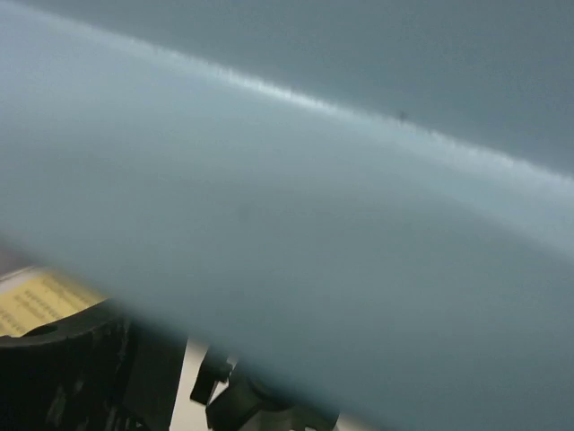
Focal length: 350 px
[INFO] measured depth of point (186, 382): 456 mm.
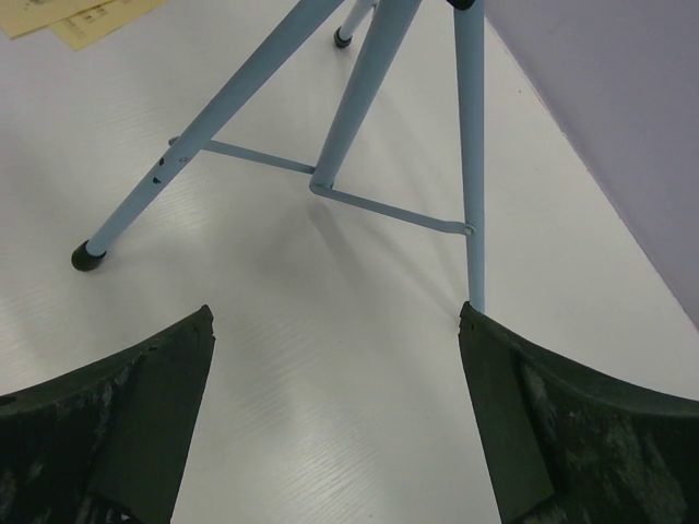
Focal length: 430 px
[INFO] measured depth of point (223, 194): 389 mm.
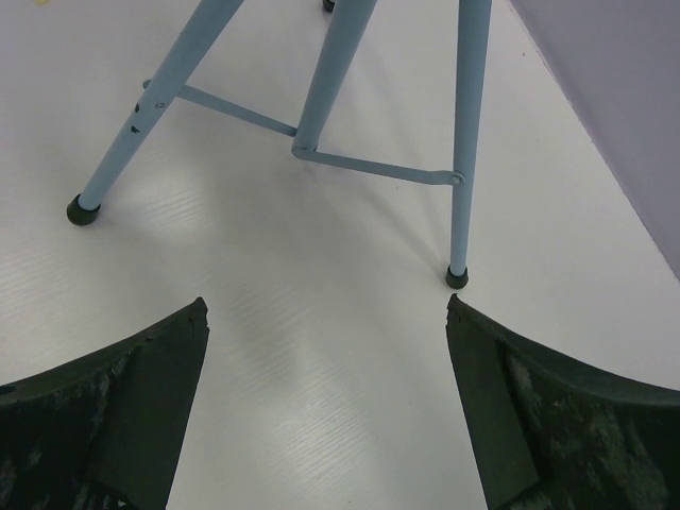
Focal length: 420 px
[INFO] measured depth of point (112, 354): 97 mm.
